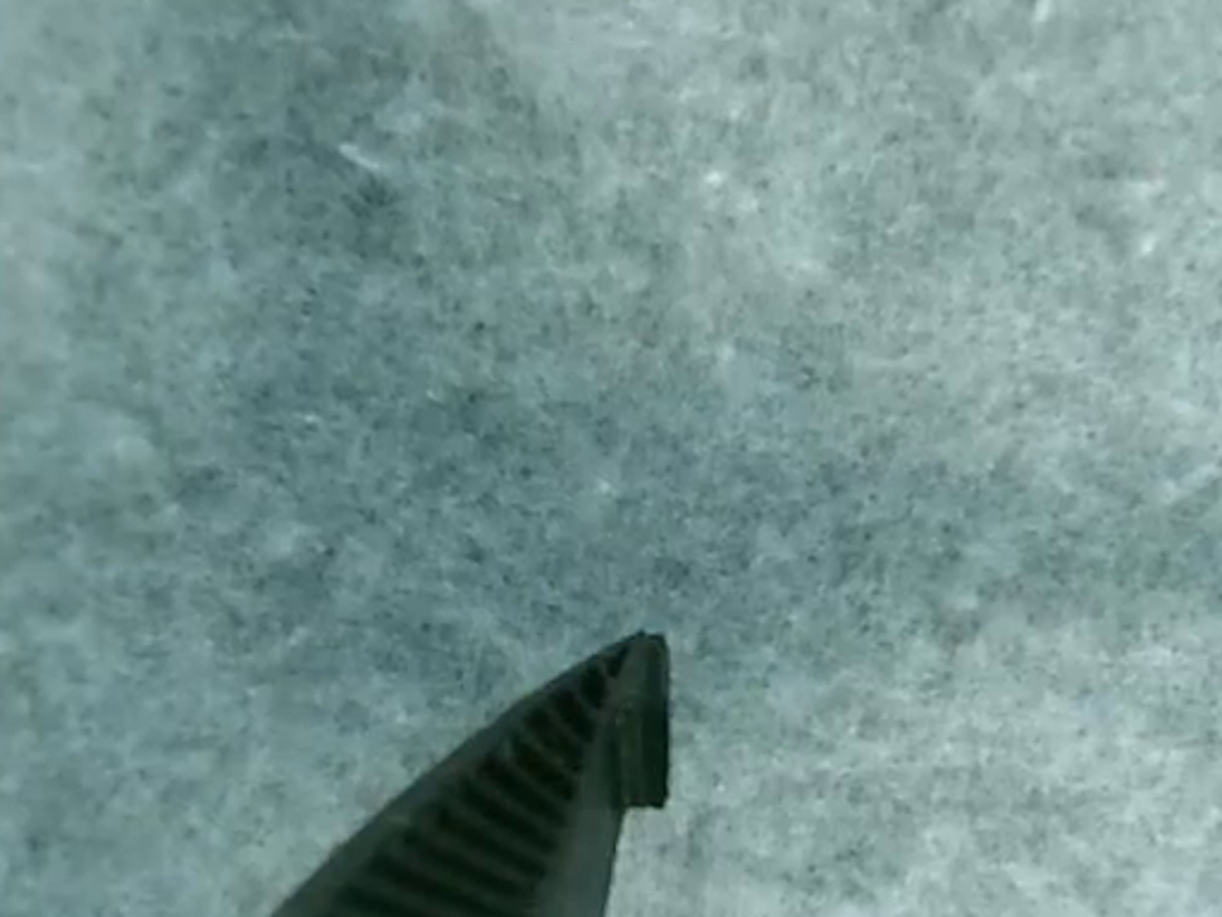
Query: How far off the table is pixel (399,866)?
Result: About 5 centimeters.
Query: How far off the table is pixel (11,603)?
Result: About 0 centimeters.
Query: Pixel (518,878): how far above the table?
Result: About 5 centimeters.
